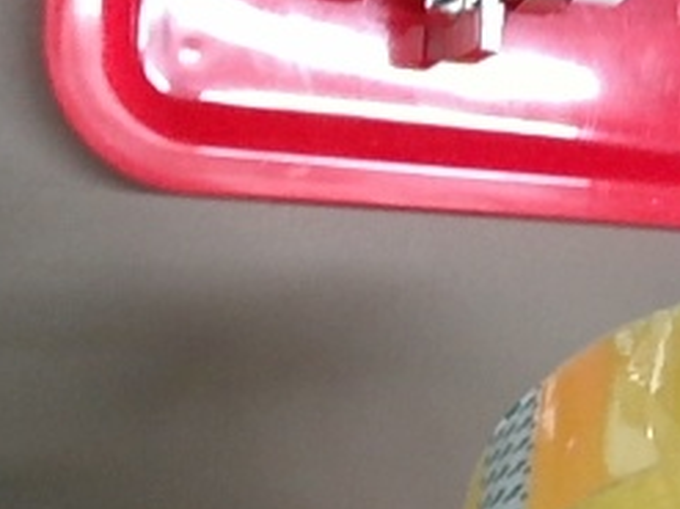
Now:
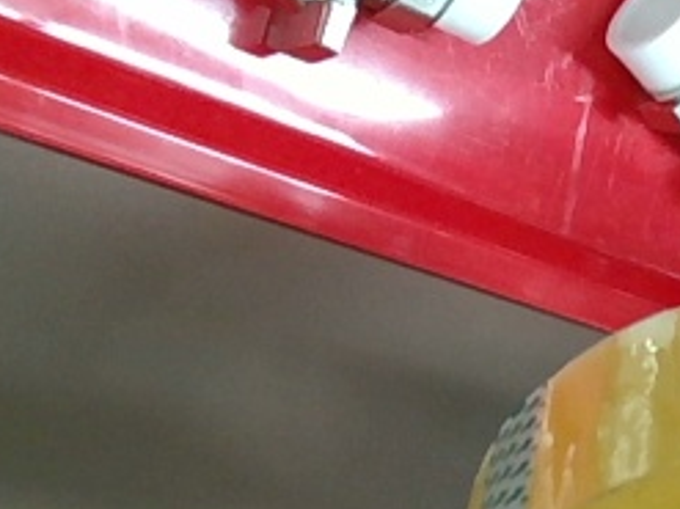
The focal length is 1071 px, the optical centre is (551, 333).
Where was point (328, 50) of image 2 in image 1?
[488, 52]
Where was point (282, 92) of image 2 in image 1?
[451, 97]
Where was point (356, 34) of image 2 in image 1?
[506, 29]
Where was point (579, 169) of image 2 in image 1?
out of view
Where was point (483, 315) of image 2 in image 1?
[673, 250]
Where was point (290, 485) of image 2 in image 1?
hidden
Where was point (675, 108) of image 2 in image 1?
out of view
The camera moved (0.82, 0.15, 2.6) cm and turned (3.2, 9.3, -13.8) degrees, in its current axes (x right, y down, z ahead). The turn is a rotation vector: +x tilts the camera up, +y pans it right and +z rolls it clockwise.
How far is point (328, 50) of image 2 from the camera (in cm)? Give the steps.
In image 1: (488, 52)
Lens distortion: small
Corrected for the turn = (488, 52) rotated by (-3.2, -9.3, 13.8) degrees = (377, 82)
Parallax in x = 377 − 328 = 49 px
Pixels from centre = 377 − 551 = -174 px
Depth = (focal length × move right − pixels from centre × move ahead) ÷ parallax = (1071 × 0.82 − (-174) × 2.6) ÷ 49 = (878.22 − (-452.4)) ÷ 49 = 1330.62 ÷ 49 = 27.2 cm
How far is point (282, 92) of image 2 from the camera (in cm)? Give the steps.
In image 1: (451, 97)
Lens distortion: small
Corrected for the turn = (451, 97) rotated by (-3.2, -9.3, 13.8) degrees = (329, 115)
Parallax in x = 329 − 282 = 47 px
Pixels from centre = 329 − 551 = -222 px
Depth = (focal length × move right − pixels from centre × move ahead) ÷ parallax = (1071 × 0.82 − (-222) × 2.6) ÷ 47 = (878.22 − (-577.2)) ÷ 47 = 1455.42 ÷ 47 = 31.0 cm
